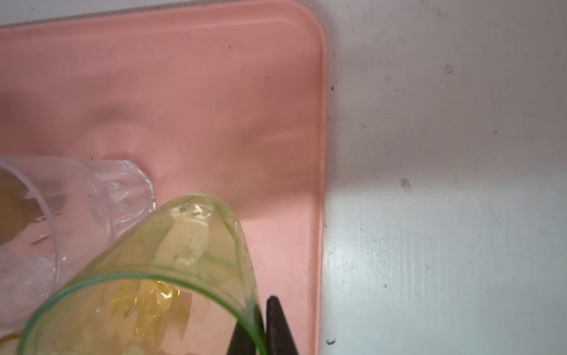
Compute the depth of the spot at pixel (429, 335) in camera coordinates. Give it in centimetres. 18.9 cm
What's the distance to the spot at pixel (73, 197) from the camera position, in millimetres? 122 mm
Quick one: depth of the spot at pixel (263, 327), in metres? 0.082 m
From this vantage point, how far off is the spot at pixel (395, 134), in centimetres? 17.2 cm
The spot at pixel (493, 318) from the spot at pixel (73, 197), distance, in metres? 0.265 m
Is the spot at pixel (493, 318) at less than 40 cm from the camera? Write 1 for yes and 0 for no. 1
